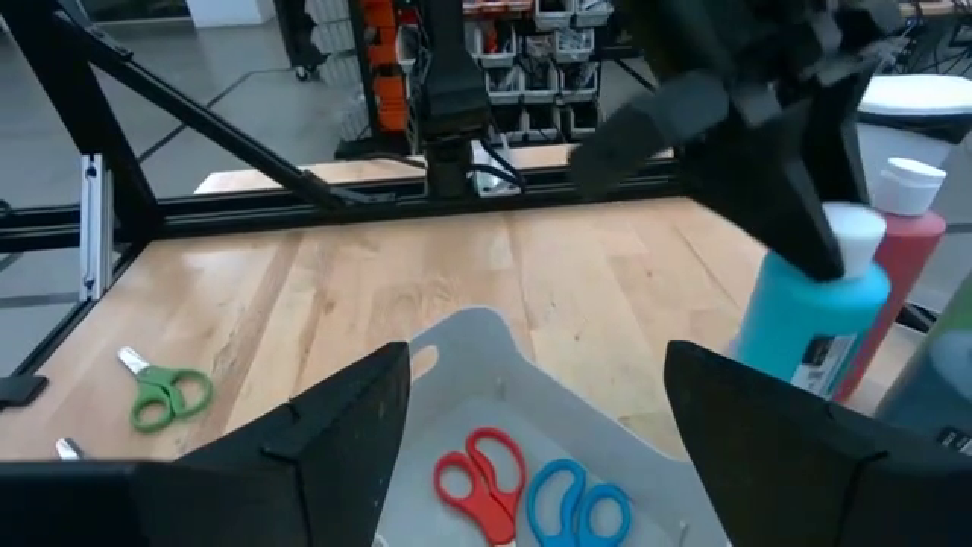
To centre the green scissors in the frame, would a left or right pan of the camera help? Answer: Left.
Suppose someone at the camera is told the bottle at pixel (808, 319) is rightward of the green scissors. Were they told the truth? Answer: Yes.
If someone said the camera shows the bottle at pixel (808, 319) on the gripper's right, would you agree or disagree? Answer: Agree.
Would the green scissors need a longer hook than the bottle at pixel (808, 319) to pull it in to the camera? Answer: Yes.
